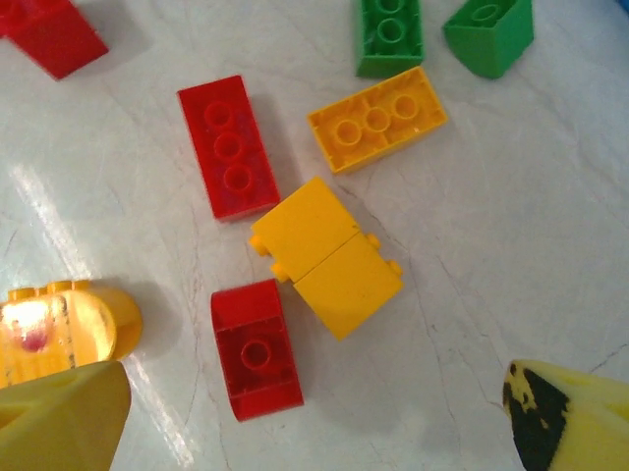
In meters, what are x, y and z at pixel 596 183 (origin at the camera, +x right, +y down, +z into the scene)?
(0.162, -0.030, 0.217)

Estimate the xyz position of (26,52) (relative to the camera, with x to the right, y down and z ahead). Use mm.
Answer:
(-128, -83, 173)

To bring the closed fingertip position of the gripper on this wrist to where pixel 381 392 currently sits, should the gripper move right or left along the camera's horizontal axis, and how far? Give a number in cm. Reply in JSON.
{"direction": "right", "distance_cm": 3.5}

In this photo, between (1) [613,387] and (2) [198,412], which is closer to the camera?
(1) [613,387]

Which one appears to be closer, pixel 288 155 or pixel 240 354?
pixel 240 354

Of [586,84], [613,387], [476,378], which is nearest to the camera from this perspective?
[613,387]

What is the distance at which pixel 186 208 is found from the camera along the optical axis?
0.650 ft

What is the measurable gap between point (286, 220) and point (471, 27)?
0.138m

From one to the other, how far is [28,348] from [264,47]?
0.183m

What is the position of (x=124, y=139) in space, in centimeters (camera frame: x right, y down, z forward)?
(-9.6, -5.0, 19.9)

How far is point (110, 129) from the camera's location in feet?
0.652

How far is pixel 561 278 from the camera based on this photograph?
0.689 feet

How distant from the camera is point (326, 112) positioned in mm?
186

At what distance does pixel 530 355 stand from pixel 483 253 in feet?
0.196

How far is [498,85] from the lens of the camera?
8.58 inches

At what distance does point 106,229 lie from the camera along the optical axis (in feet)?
0.636

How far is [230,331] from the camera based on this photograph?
17.4 centimetres

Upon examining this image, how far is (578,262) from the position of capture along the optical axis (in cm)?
21.1

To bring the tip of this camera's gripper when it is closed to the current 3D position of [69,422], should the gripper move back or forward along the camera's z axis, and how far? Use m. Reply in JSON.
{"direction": "back", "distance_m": 0.020}

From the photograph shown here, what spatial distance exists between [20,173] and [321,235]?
0.514 feet

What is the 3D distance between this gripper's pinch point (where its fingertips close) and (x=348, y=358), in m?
0.109

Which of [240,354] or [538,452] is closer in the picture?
[538,452]

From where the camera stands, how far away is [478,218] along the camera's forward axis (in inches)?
8.25

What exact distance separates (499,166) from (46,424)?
8.77 inches

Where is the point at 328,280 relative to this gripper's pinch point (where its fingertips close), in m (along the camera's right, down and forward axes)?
(0.007, -0.016, 0.076)

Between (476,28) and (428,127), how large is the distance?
57mm

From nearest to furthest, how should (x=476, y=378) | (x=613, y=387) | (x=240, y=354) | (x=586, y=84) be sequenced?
(x=613, y=387) → (x=240, y=354) → (x=476, y=378) → (x=586, y=84)
